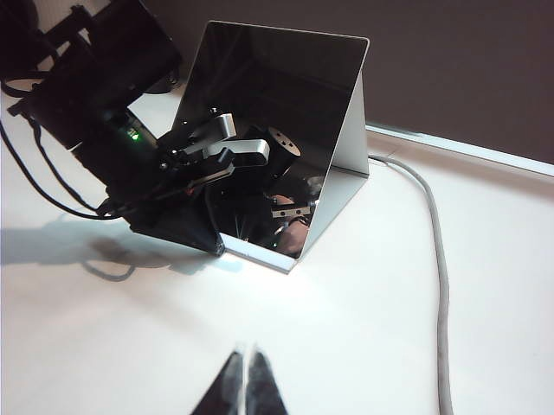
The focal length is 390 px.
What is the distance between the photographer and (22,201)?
1.479 ft

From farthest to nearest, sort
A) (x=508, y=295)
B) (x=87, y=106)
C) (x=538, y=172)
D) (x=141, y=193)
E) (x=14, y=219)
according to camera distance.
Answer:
(x=538, y=172), (x=14, y=219), (x=508, y=295), (x=141, y=193), (x=87, y=106)

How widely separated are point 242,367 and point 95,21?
10.00 inches

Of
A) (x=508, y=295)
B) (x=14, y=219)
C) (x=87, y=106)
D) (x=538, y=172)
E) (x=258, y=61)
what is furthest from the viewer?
(x=538, y=172)

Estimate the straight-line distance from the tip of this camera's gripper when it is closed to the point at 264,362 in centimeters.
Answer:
18.5

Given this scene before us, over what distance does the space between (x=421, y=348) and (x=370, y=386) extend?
5.9 centimetres

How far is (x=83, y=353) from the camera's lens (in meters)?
0.28

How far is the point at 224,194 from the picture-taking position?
0.48 metres

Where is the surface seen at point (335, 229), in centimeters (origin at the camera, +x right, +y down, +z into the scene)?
(6.0, 2.5, 44.6)

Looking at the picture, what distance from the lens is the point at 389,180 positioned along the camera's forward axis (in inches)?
22.38

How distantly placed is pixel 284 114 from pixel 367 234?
169 millimetres

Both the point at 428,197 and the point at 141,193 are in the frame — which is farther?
the point at 428,197

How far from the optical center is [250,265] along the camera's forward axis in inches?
14.87

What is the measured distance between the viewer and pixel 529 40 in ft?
1.79

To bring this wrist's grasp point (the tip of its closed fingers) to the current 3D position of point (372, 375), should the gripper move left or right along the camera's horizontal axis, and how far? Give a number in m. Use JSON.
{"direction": "right", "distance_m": 0.073}

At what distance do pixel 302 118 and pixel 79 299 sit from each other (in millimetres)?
290

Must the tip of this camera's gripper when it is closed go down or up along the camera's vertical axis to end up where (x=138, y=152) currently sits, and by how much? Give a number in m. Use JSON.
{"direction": "up", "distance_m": 0.087}

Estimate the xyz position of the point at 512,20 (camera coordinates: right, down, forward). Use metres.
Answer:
(0.320, -0.260, 0.548)

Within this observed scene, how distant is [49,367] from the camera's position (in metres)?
0.27

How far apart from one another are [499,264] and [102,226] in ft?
1.36

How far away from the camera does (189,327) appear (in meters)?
0.31

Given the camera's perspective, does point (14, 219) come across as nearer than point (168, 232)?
No

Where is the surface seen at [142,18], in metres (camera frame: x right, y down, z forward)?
(-0.095, -0.128, 0.268)

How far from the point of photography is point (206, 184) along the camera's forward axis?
34.3cm

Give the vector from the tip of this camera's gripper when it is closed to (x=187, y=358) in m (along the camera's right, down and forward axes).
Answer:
(-0.058, 0.063, 0.170)

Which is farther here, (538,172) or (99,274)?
(538,172)

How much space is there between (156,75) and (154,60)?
11 millimetres
